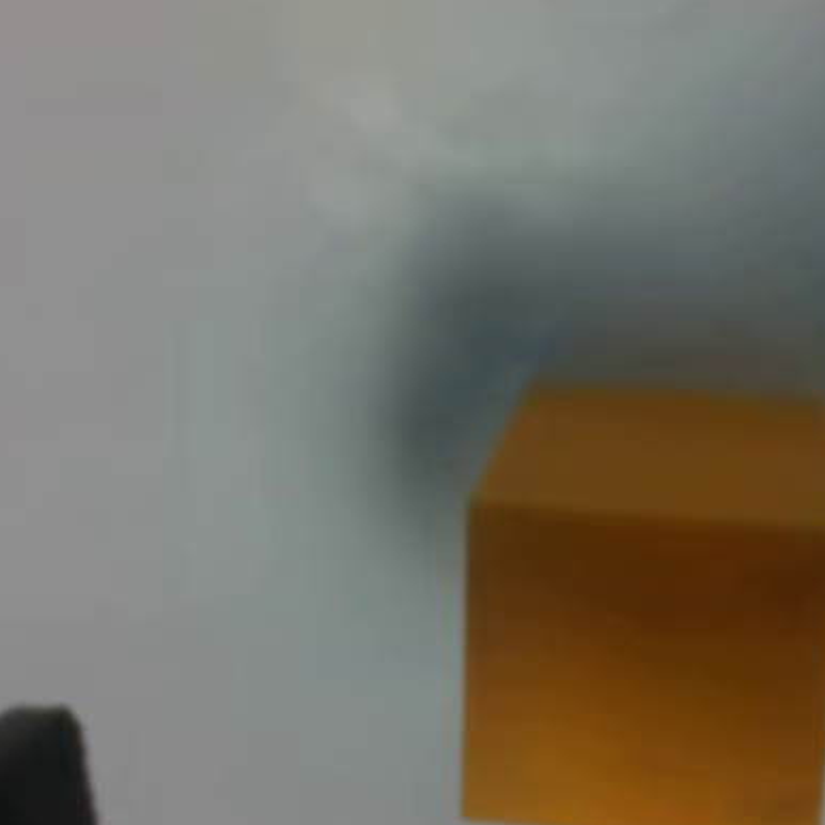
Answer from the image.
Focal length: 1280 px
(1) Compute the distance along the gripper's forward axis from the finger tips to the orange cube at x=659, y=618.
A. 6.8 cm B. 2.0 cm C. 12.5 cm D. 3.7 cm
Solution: B. 2.0 cm
